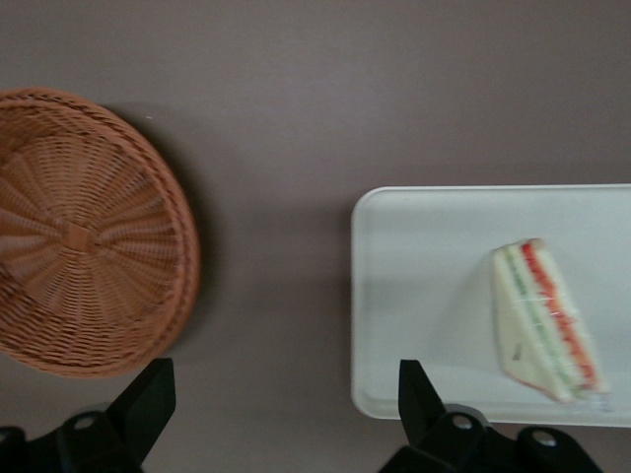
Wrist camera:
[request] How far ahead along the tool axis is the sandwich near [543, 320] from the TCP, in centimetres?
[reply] 17.3 centimetres
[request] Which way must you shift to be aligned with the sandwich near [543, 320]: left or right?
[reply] Right
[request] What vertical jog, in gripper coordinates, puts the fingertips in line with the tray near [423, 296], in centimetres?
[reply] Down: 4.6 centimetres
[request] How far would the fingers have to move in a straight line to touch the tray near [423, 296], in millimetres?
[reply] 275 millimetres
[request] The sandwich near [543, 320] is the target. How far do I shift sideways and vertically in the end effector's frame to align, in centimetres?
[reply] Right: 21.7 centimetres, down: 4.9 centimetres
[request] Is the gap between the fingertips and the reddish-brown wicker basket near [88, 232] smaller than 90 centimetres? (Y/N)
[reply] Y
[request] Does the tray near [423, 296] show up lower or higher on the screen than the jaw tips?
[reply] Higher
